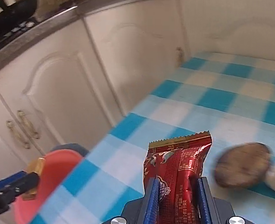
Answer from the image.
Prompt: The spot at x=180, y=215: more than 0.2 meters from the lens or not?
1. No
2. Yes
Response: 1

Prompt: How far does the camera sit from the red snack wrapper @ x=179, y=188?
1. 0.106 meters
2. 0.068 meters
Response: 1

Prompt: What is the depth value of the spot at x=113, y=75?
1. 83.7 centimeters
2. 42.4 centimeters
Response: 1

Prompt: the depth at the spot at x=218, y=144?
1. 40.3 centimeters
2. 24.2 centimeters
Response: 2

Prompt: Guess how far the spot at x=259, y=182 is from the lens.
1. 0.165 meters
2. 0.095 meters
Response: 1

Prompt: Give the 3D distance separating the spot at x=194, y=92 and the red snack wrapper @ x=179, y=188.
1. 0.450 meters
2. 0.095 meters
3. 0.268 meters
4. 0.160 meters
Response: 3

